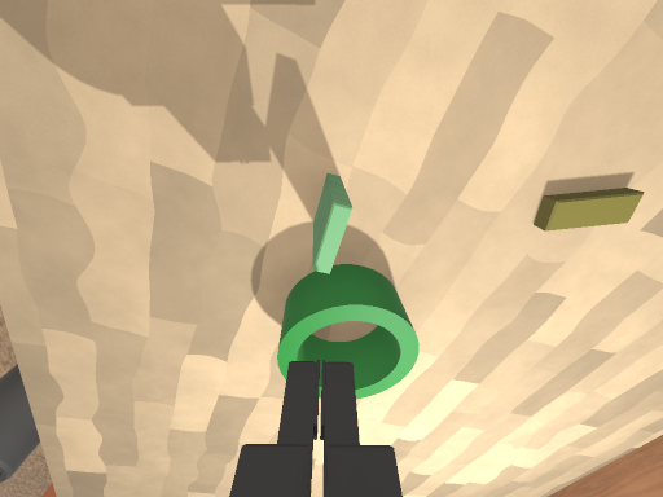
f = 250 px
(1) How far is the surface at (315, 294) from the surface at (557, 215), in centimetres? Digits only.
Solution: 17.7
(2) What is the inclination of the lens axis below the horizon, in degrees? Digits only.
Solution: 61
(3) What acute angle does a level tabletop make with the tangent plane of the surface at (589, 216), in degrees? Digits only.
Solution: 0
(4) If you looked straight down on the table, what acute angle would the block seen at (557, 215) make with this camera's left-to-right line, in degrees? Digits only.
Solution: 5
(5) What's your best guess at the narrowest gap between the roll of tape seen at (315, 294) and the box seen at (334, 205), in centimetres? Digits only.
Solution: 3.5
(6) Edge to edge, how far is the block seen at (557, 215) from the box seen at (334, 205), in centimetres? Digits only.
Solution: 14.7
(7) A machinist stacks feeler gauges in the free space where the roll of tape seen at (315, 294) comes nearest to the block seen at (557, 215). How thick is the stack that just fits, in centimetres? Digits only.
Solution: 11.5
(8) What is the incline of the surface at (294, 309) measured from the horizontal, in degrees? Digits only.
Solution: 89
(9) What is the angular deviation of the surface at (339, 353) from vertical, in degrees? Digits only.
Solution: 0
